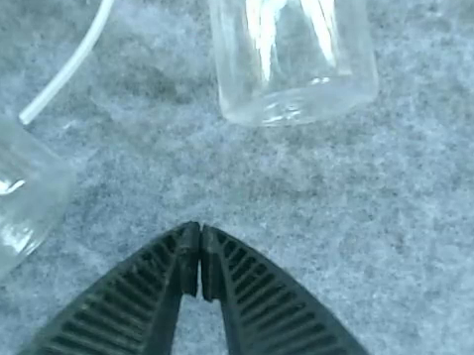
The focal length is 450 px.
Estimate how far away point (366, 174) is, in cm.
13.6
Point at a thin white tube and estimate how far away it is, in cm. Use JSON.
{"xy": [30, 112], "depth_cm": 14.1}
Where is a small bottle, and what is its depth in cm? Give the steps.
Location: (295, 52)
Endpoints: (211, 23), (364, 6)
Span in the image = √((364 − 211)² + (23 − 6)²) = 154 px
Actual span ≈ 4.9 cm
Depth = focal length × actual span / span in the image = 450 × 4.9 / 154 = 14.3 cm
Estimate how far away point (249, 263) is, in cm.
11.1
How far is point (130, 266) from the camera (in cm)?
10.6
